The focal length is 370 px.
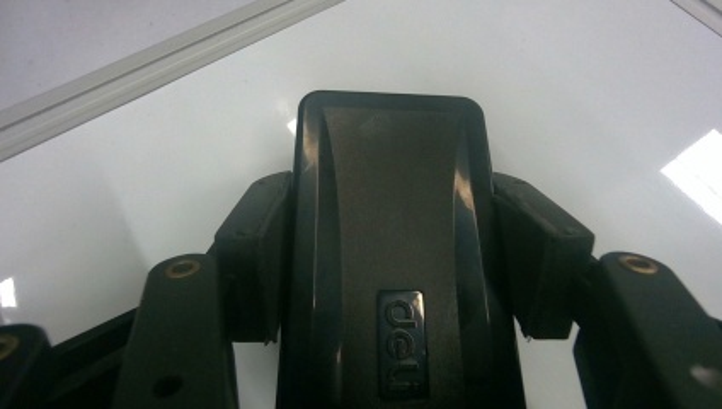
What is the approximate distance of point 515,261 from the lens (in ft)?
0.269

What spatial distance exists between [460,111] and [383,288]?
0.054 metres

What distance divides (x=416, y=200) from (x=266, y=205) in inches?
1.38

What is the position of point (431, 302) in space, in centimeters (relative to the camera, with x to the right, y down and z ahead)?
(1.6, 2.1, 8.0)

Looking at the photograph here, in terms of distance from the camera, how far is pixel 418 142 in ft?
0.316

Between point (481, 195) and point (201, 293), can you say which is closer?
point (201, 293)

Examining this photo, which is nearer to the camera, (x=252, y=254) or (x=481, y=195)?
(x=252, y=254)

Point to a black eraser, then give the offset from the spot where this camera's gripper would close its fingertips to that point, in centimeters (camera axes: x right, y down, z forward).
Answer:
(390, 247), offset (-0.2, 0.1, -2.8)

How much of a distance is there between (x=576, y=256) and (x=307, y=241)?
0.182ft

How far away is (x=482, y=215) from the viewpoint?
89 mm

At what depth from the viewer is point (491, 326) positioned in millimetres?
79

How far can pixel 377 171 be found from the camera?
0.303ft

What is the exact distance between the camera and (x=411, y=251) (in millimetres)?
84

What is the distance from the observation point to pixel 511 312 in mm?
81

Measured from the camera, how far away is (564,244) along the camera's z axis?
70 millimetres

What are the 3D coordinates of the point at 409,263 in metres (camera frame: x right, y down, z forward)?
(0.011, 0.013, 0.083)

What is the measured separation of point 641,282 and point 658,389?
0.022 m
